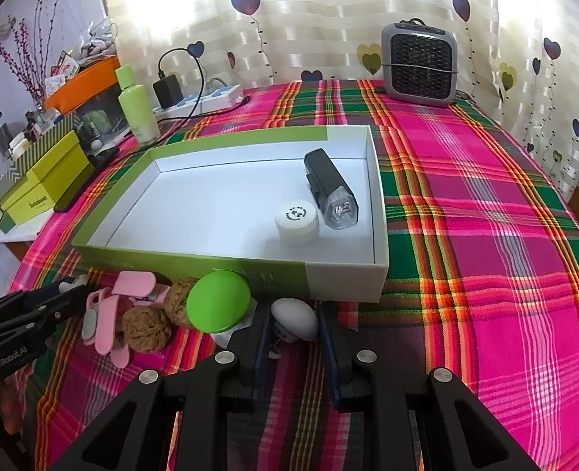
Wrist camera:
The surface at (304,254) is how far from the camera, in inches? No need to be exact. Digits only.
6

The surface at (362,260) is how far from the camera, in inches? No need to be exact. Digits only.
6

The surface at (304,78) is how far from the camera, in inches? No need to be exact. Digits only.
18

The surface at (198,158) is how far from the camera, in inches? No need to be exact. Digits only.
10

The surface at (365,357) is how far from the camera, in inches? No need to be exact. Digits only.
3

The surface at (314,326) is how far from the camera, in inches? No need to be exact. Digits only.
4

